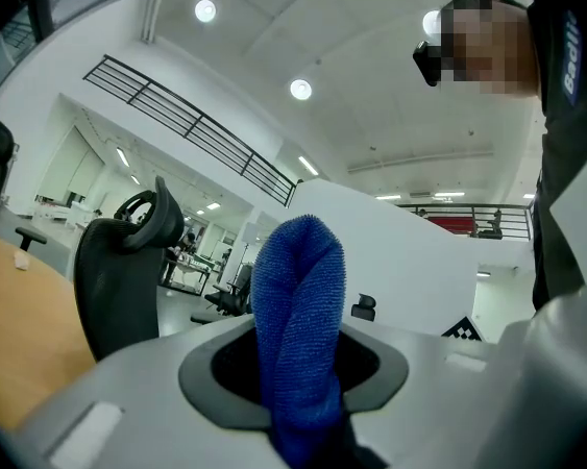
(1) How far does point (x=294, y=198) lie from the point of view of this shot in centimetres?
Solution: 439cm
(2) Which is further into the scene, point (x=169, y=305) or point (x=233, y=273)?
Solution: point (x=233, y=273)
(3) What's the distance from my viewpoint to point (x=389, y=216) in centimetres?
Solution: 234cm
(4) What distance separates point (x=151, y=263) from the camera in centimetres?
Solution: 42cm
